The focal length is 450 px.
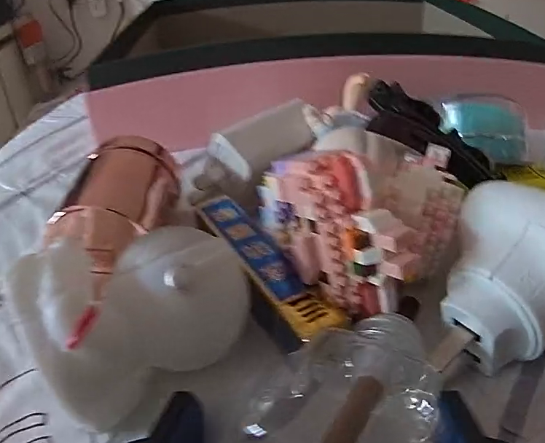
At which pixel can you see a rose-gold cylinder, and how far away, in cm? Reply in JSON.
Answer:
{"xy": [125, 197], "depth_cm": 15.8}

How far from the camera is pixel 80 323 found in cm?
10.5

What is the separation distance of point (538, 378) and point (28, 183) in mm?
272

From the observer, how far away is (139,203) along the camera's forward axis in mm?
159

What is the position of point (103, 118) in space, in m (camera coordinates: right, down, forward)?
(-0.095, -0.060, 0.236)

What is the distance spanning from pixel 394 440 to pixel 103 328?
3.21 inches

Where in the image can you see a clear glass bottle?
(360, 424)

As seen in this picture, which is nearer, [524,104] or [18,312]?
[18,312]

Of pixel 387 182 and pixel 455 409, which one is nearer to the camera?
pixel 455 409

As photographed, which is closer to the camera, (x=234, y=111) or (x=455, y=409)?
(x=455, y=409)

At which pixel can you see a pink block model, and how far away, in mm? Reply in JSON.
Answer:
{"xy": [366, 226], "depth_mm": 118}

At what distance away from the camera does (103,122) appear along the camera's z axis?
23.7 centimetres

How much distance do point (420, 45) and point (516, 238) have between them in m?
0.15

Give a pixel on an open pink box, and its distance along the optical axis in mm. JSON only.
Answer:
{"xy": [323, 95], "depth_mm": 242}

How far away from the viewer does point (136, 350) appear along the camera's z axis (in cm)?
11.5

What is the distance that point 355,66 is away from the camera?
0.765 feet

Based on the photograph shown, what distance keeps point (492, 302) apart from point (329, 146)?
9.2cm

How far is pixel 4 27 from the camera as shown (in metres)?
1.04

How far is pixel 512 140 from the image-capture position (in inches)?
7.70

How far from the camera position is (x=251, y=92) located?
237 millimetres

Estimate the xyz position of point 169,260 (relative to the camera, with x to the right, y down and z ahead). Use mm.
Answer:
(-28, 10, 120)
